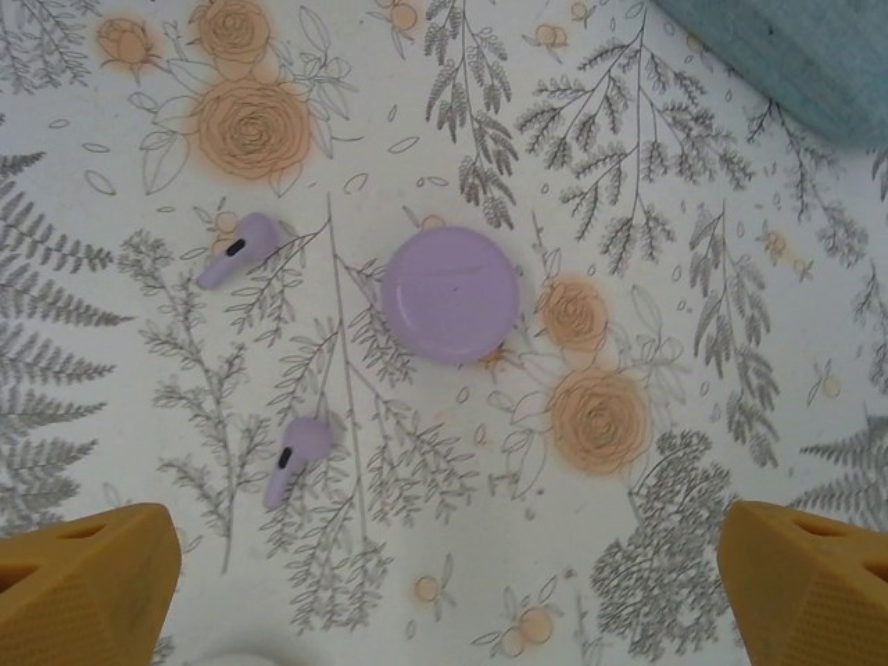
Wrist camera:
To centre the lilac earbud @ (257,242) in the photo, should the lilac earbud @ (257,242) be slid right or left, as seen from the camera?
Right.
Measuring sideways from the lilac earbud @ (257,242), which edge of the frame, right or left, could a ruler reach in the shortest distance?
Left.
